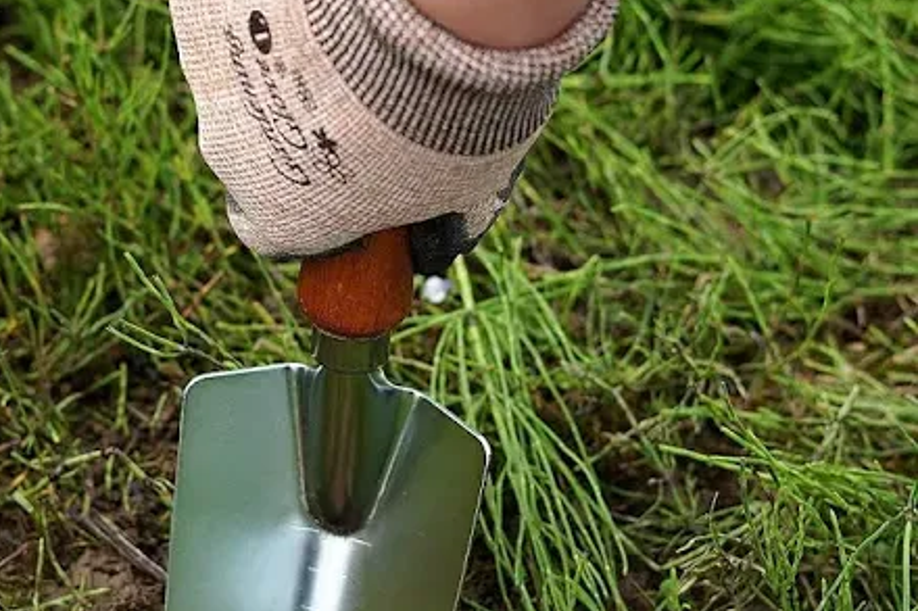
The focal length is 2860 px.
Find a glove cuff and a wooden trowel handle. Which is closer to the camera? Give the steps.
Glove cuff: at (418, 46), depth ≈ 71.9 cm
Wooden trowel handle: at (359, 286), depth ≈ 82.1 cm
Compare the depths: 71.9 < 82.1
Answer: glove cuff
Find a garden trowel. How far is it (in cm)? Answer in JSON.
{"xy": [326, 514], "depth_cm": 89.5}
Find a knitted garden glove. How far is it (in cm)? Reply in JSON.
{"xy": [347, 74], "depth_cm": 73.7}
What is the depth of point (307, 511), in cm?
89.9
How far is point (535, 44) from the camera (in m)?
0.724
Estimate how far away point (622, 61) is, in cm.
113.8
